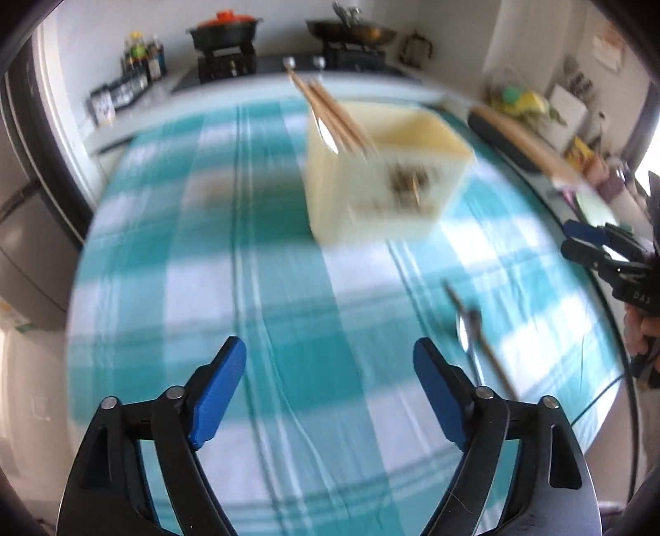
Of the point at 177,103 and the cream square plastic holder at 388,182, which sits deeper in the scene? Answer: point at 177,103
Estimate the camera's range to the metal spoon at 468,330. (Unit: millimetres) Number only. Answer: 234
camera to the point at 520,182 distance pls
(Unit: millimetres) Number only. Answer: 453
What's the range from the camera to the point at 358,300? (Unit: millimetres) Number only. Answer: 257
